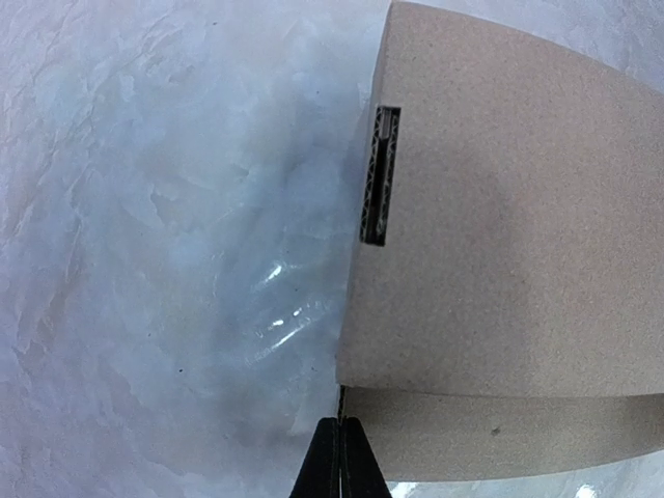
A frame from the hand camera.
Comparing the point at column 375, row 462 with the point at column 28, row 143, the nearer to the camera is the point at column 375, row 462.
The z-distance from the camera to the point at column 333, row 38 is 13.2 cm.
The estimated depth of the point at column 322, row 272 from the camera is 12.7 cm.
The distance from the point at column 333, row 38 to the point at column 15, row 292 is 18.6 cm.
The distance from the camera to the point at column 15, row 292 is 12.9 cm.
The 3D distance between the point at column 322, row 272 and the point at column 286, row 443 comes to 6.6 cm.
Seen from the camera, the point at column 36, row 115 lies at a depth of 13.3 cm.
